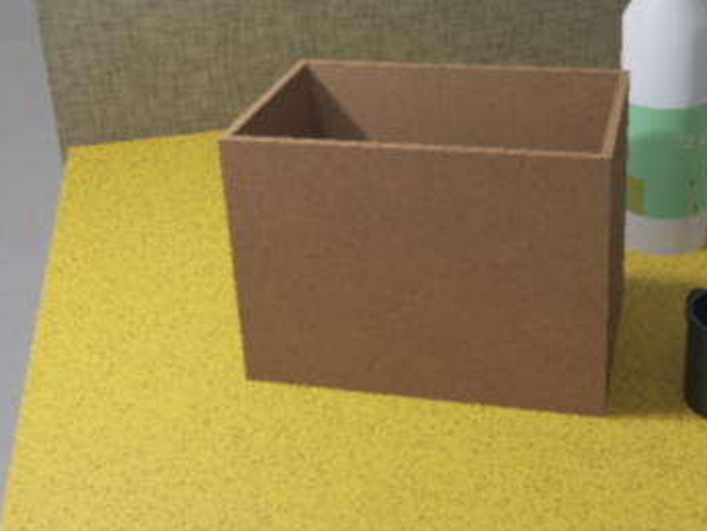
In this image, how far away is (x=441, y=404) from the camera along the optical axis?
938 mm

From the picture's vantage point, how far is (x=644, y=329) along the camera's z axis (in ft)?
3.341

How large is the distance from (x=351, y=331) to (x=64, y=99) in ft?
2.324

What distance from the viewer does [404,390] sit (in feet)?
3.110

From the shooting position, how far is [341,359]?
95.2 centimetres

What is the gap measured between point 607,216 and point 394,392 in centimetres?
24.0

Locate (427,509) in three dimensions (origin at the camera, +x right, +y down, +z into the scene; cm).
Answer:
(5.2, 17.1, 82.7)

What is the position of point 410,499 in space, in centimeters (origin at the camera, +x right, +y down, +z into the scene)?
(4.1, 16.6, 83.8)

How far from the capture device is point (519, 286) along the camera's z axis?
873 millimetres

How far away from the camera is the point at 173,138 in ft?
4.976

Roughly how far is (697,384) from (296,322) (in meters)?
0.320

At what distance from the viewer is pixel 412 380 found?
0.941 meters

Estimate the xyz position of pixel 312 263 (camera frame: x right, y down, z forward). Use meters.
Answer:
(-0.032, -0.002, 0.916)

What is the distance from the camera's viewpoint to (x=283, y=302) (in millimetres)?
941

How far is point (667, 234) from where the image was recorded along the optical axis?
1.125 meters
